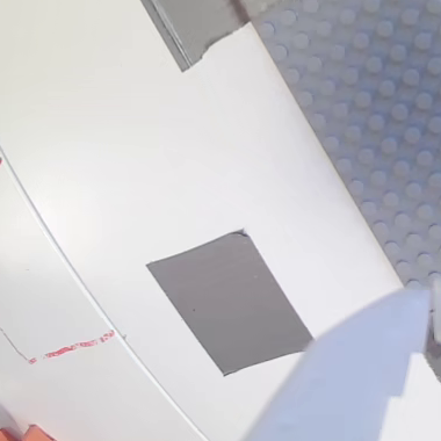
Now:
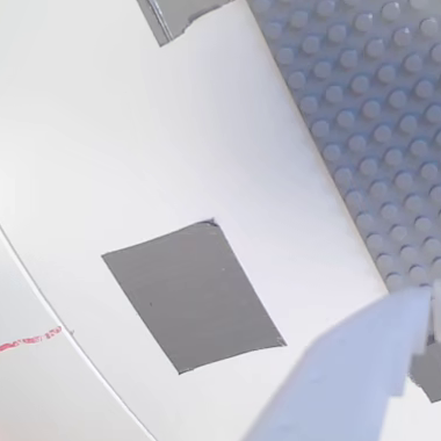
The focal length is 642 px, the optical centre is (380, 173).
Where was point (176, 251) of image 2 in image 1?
[213, 260]
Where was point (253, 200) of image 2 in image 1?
[277, 211]
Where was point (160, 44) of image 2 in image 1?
[182, 70]
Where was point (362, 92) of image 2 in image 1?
[366, 107]
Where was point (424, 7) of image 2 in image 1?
[415, 23]
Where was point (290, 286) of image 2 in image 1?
[318, 292]
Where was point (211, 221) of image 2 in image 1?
[241, 231]
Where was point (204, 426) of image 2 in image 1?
[250, 426]
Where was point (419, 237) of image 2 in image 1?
[434, 244]
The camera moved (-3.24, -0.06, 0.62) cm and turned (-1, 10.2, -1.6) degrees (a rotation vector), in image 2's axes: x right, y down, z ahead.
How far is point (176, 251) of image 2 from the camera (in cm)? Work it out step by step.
In image 1: (213, 260)
Lens distortion: too large to triangulate
Estimated depth ≈ 20.7 cm
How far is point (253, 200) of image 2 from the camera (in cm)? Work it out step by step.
In image 1: (277, 211)
Lens distortion: small
Without the rotation = (277, 211) rotated by (1, -10.2, 1.6) degrees = (154, 197)
Disparity in x = 154 − 253 = -99 px
Pixels from centre = 154 − 380 = -226 px
Depth = (focal length × move right − pixels from centre × move ahead) / disparity = (642 × (-3.24) − (-226) × 0.62) / (-99) = (-2080.08 − (-140.12)) / (-99) = -1939.96 / (-99) = 19.6 cm
